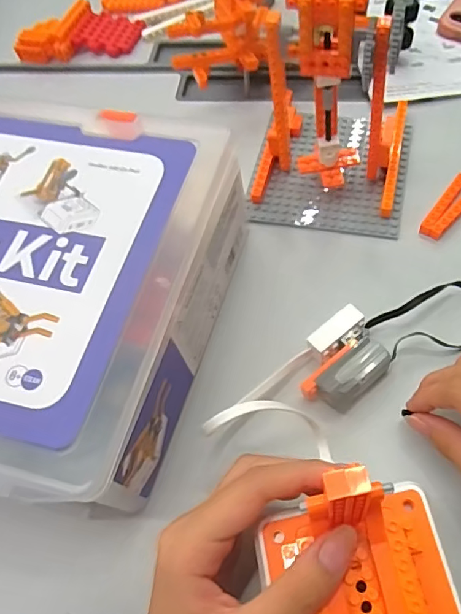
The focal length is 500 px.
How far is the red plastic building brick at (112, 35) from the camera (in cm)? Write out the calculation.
Opposite edges: (77, 28), (141, 38)
Physical size ≈ 6.8 cm
Apparent size = sqrt((141 - 77)^2 + (38 - 28)^2) = 65 px
Depth = focal length * physical size / apparent size = 500 * 6.8 / 65 = 52.3 cm
